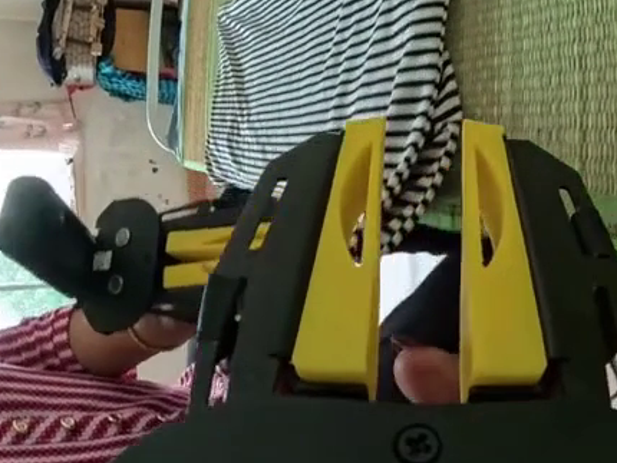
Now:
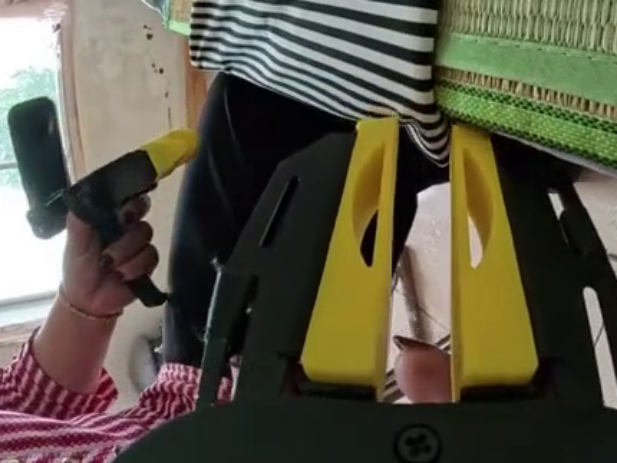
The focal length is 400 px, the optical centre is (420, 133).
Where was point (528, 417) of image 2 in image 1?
on the gripper
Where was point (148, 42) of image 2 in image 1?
[154, 175]
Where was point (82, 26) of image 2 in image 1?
[93, 160]
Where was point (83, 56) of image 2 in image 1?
[95, 187]
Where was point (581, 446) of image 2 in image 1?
on the gripper
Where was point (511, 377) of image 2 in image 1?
on the gripper
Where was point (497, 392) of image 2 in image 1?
on the gripper
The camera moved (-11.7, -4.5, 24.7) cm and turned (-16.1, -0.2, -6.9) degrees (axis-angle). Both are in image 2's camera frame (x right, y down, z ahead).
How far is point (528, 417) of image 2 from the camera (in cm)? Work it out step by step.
Match in image 1: it moves with the camera, so can't triangulate
Depth ≈ 4.7 cm
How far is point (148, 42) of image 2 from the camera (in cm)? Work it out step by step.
Match in image 1: (154, 175)
Lens distortion: too large to triangulate
Depth ≈ 217.7 cm
